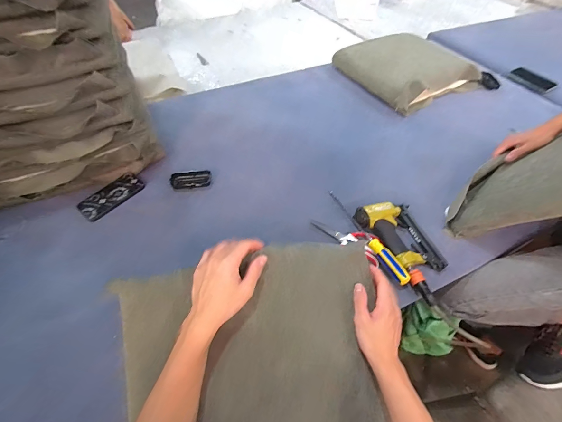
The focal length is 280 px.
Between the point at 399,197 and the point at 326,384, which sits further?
the point at 399,197

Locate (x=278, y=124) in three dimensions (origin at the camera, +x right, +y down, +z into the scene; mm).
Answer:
(-7, -276, 910)

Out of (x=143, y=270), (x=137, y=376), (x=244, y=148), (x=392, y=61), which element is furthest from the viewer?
(x=392, y=61)

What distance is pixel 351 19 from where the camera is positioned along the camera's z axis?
1888 mm

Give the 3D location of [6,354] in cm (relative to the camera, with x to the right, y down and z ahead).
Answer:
(-50.5, 26.4, 52.3)

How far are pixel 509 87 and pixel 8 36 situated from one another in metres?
1.486

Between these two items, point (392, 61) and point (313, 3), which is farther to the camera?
point (313, 3)

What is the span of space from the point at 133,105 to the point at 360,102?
2.333 feet

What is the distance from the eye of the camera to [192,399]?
392mm

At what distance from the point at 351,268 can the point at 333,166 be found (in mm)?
354

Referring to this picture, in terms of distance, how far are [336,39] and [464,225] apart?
1.492 m

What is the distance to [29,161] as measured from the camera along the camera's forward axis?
64.2 centimetres

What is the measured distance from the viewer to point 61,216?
701 millimetres

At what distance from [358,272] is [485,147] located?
69.0cm

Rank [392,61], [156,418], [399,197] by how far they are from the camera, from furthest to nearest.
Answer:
[392,61]
[399,197]
[156,418]

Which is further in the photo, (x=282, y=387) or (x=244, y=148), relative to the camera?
(x=244, y=148)

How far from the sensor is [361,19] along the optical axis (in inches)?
74.02

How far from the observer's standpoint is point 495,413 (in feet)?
2.392

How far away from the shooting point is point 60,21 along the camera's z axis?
1.635 feet

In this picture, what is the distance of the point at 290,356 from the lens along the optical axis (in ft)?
1.540

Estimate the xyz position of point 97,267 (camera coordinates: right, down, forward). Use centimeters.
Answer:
(-39.8, 12.3, 61.5)

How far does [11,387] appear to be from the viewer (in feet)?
1.629

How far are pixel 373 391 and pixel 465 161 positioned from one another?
0.679m
